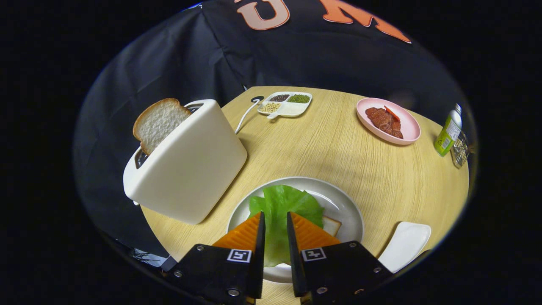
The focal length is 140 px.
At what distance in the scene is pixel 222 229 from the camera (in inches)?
8.42

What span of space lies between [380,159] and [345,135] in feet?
0.346

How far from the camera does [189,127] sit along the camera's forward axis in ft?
0.504

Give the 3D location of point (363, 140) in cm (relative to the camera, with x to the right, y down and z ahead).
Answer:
(20.4, -4.6, 26.8)

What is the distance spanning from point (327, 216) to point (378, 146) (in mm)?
211

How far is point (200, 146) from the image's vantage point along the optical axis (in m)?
0.179

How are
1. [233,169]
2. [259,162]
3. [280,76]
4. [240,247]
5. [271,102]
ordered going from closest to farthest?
[240,247] < [233,169] < [259,162] < [271,102] < [280,76]

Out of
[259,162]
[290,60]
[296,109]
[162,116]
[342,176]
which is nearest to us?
[162,116]

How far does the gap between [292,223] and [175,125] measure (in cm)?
20.7

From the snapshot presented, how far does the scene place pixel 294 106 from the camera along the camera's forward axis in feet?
1.272

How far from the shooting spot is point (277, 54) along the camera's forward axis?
52.8cm

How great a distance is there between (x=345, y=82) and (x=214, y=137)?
58.7cm

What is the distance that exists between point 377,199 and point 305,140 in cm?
21.2

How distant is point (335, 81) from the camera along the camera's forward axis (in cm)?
48.9

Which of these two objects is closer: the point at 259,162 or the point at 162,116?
the point at 162,116

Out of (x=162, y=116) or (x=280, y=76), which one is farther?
(x=280, y=76)

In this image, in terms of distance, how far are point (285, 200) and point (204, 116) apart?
0.178 metres

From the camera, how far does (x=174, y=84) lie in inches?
21.16

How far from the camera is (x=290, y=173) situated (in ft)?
0.876

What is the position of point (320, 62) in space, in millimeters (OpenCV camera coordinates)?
(204, -486, 445)

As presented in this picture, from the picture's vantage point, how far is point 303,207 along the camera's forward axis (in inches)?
7.05

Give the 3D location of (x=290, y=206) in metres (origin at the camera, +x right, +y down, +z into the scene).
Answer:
(0.022, 0.077, 0.181)
